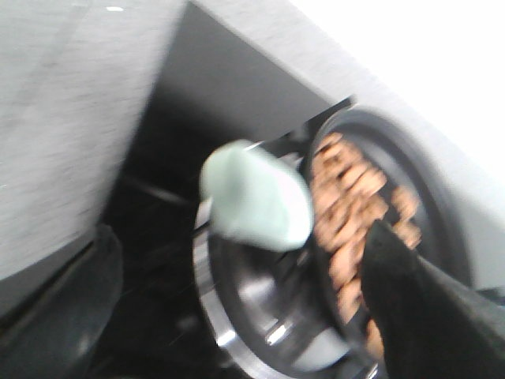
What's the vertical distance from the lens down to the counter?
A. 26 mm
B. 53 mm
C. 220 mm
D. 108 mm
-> C.
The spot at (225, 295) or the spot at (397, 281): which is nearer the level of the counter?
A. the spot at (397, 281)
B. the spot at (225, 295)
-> B.
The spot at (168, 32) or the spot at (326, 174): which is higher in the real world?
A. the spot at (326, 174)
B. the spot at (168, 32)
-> A.
